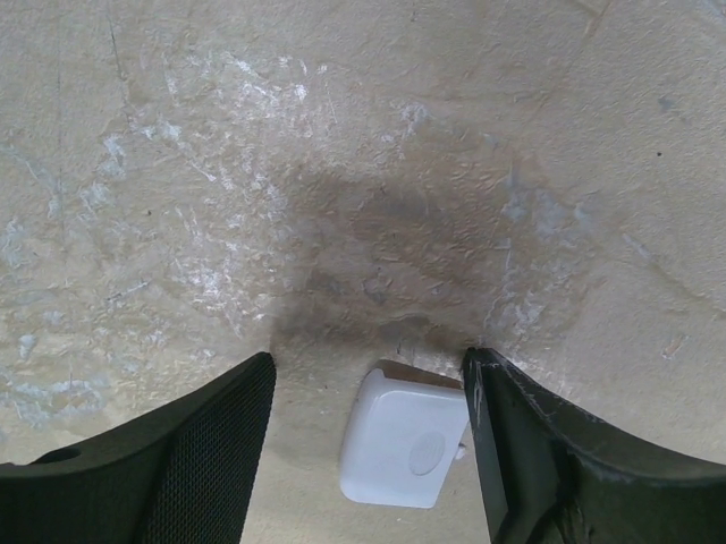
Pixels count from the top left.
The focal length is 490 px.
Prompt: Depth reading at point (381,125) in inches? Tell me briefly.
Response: Around 5.1 in.

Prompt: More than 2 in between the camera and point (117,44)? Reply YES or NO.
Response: YES

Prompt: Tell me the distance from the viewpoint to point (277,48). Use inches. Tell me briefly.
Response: Roughly 4.9 in from the viewpoint.

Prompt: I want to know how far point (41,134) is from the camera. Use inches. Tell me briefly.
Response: Depth: 5.4 in.

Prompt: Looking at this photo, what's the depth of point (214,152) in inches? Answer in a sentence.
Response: The depth is 5.3 in.

